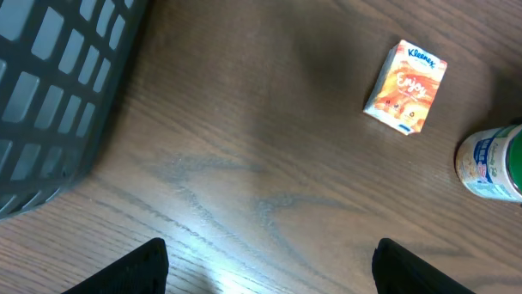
<question>In the picture, would the green-lidded jar be moved right or left to get to the orange Kleenex tissue pack? Answer in JSON.</question>
<answer>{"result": "left"}</answer>
<question>Is 17 cm of forward travel too little to carry the fingertips to the point where they line up with the green-lidded jar? Answer in JSON.</question>
<answer>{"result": false}</answer>
